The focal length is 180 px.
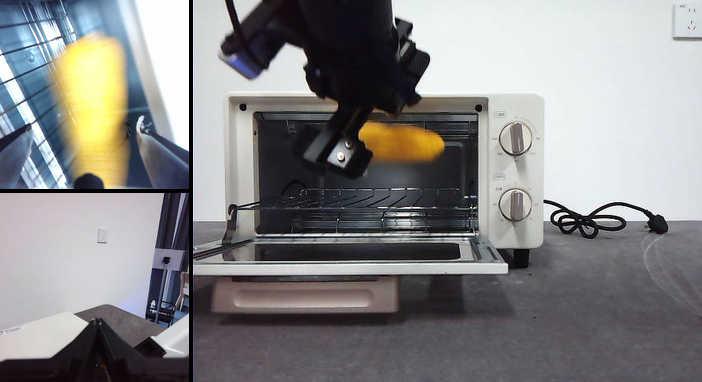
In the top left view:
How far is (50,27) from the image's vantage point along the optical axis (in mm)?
300

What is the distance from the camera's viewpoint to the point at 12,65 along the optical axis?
0.242 m

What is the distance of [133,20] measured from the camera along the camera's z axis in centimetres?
21.6

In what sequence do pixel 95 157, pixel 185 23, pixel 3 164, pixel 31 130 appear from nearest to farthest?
pixel 3 164, pixel 31 130, pixel 185 23, pixel 95 157

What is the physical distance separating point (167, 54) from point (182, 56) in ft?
0.055

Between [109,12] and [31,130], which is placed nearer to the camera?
[31,130]

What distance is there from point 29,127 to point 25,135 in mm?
17

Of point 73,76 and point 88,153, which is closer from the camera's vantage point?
point 88,153

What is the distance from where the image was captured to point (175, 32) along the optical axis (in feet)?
0.679

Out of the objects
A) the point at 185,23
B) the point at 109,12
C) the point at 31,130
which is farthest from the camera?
the point at 109,12

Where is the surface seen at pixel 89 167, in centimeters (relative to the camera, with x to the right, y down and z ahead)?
(-0.6, 9.0, 22.0)

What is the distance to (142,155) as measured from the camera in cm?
11.6

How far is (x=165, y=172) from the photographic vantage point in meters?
0.091

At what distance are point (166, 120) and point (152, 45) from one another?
106mm

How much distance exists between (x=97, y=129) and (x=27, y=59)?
0.484 feet

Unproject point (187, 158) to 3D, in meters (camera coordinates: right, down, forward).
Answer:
(0.044, 0.031, 0.088)

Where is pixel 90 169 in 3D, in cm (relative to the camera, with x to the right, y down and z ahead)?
(-0.5, 9.2, 22.0)

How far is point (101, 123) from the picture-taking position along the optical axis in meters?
0.245

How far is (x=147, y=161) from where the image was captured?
0.357ft

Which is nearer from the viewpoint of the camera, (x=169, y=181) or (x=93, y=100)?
(x=169, y=181)

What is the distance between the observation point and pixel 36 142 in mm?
257

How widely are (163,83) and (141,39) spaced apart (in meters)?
0.063

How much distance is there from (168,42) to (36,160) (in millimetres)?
233
